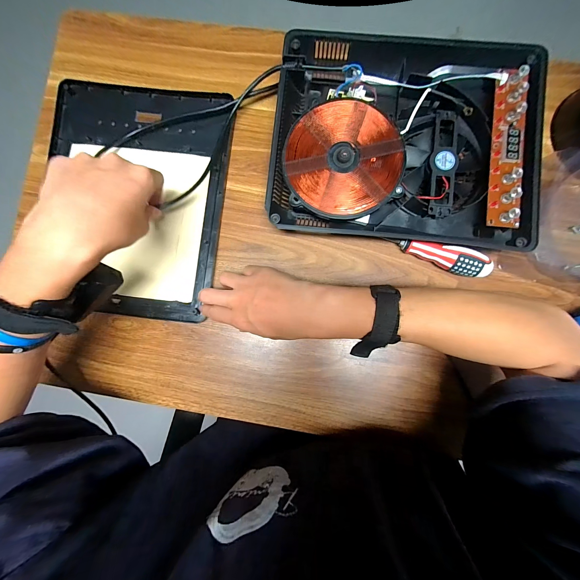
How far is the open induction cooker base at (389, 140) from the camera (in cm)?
35.1
